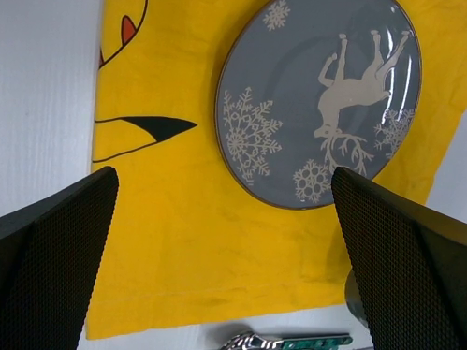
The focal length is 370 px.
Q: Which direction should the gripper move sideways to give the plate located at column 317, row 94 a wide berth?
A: left
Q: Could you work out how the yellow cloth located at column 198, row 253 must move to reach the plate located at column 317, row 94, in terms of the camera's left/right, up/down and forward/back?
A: 11.0 centimetres to the right; 15.2 centimetres up; 1.6 centimetres back
